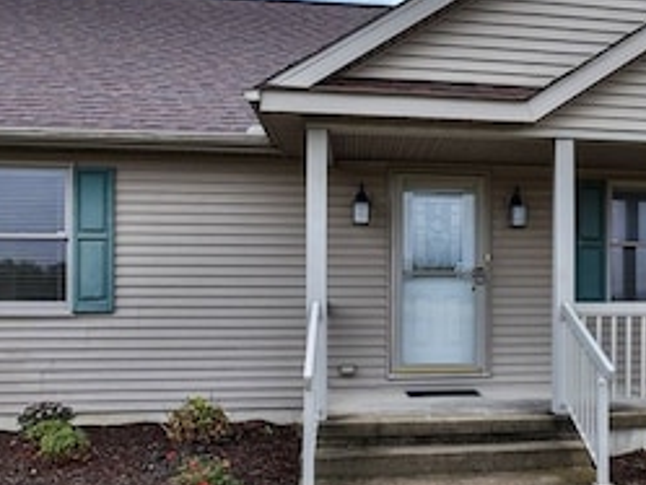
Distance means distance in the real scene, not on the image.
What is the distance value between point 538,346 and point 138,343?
13.0ft

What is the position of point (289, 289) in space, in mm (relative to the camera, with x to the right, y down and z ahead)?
(-285, 486, 8036)

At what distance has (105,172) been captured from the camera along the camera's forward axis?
8.12 meters

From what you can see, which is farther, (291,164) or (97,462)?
(291,164)

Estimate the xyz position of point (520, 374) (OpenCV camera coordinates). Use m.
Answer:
(2.01, 1.35, 7.53)

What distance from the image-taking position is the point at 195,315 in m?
8.05

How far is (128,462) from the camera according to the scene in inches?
257

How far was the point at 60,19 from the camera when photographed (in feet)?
34.5

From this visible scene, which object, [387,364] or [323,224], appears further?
[387,364]

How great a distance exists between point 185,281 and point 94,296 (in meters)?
0.83

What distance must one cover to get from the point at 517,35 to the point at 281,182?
9.20 feet

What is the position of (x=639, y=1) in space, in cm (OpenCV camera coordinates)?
(296, -228, 689)

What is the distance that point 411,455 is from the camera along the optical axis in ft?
18.0

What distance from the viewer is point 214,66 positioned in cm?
939

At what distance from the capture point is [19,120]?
312 inches

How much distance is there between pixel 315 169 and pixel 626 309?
274 cm

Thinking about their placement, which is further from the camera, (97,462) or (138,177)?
(138,177)

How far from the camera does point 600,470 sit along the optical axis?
4867 millimetres

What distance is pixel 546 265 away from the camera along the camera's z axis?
7652 millimetres

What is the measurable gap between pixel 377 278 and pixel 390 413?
78.1 inches

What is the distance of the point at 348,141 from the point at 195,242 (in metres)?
2.04
